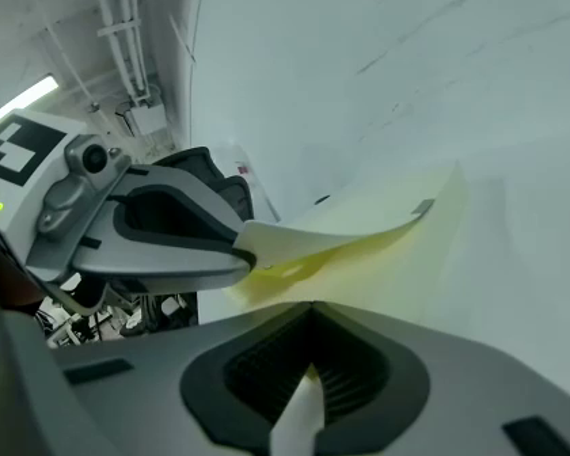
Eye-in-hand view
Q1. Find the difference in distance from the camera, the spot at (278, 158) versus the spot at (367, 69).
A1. 67 cm

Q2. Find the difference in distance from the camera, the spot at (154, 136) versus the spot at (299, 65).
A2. 362 cm

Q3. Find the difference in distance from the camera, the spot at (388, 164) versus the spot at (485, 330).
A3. 44 cm

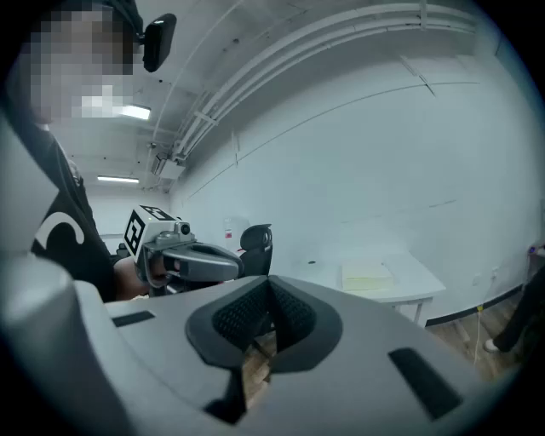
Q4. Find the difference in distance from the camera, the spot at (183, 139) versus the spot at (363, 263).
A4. 117 cm

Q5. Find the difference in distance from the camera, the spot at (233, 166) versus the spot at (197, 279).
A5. 174 cm

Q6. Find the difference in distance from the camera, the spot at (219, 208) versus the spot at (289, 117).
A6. 82 cm

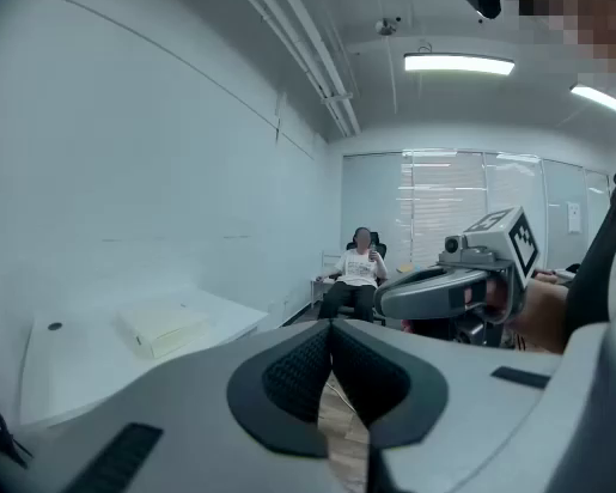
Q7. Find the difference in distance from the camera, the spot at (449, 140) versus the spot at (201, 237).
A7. 82 cm

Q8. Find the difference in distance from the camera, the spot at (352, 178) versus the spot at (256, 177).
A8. 117 cm

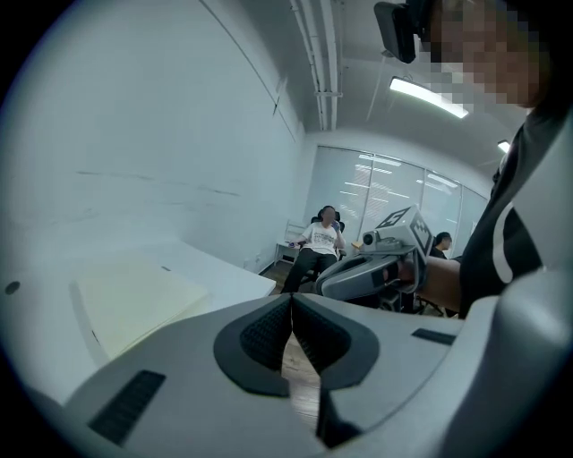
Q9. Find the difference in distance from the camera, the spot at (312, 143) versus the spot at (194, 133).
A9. 182 cm

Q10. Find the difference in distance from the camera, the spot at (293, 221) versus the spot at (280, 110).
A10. 127 cm

